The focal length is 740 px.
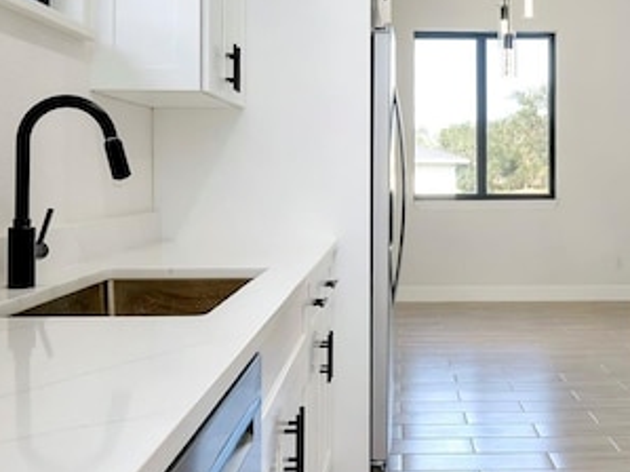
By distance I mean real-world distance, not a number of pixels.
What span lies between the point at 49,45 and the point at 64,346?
3.79 feet

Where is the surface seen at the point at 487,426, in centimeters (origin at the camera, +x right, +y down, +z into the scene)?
(76, 84, 323)

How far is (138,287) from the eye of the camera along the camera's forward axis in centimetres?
181

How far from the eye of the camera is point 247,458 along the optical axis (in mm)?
1079

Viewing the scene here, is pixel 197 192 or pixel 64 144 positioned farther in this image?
pixel 197 192

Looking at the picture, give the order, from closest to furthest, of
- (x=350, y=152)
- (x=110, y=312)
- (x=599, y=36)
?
(x=110, y=312)
(x=350, y=152)
(x=599, y=36)

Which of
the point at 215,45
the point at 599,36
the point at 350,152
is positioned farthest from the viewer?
the point at 599,36

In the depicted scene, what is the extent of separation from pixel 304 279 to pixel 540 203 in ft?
16.7

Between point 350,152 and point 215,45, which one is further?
point 350,152

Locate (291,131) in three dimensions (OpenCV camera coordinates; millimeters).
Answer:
(-75, -367, 2625)

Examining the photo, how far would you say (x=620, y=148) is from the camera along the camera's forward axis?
20.5 feet

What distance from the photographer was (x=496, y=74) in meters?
6.34

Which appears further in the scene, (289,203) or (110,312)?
(289,203)

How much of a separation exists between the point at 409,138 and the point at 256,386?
5.50 m

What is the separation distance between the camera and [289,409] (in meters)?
1.54

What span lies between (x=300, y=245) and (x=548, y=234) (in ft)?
14.5

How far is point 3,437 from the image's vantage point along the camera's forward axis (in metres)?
0.67

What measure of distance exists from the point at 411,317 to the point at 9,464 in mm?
5332

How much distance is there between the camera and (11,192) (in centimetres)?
174

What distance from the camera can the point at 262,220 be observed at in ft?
8.66

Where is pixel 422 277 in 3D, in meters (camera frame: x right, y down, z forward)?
(0.95, 0.36, 6.47)

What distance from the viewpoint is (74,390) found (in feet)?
2.66

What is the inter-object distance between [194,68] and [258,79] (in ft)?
1.75
